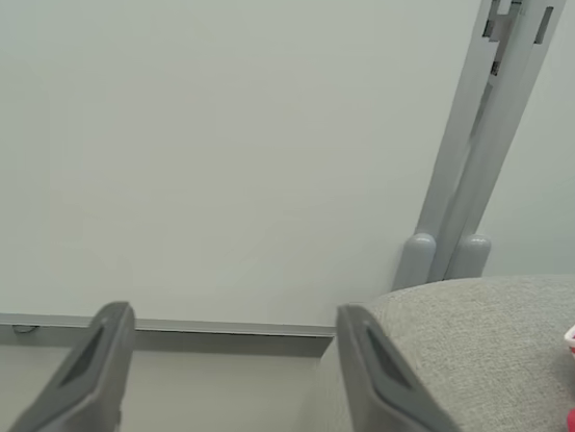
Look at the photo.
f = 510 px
<question>distance the surface at 29,49 and the surface at 316,68
A: 86 mm
B: 47 mm
C: 159 mm
D: 293 mm</question>
<answer>D</answer>
<question>How far off is the surface at 115,51 from the surface at 491,24?
A: 633 mm
B: 376 mm</question>
<answer>B</answer>
<question>How far is the surface at 267,172 from me, looking through this camera?
A: 1447 mm
B: 597 mm
C: 2252 mm
D: 929 mm</question>
<answer>B</answer>
<question>Estimate the distance from the camera to the surface at 316,68.
A: 153 mm
B: 291 mm
C: 80 mm
D: 552 mm</question>
<answer>D</answer>
<question>dist the surface at 76,422 to the surface at 267,172?
A: 529 mm
B: 314 mm</question>
<answer>A</answer>
<question>Where along the depth axis is the surface at 491,24, counting from the camera?
A: 557 mm
B: 298 mm</question>
<answer>A</answer>
<question>Checking: how far is the surface at 115,51 from my camera right now?
A: 270 mm
B: 517 mm</question>
<answer>B</answer>
<question>Checking: how far is the surface at 173,179 from my camera right now?
A: 320 mm
B: 1994 mm
C: 1083 mm
D: 588 mm</question>
<answer>D</answer>
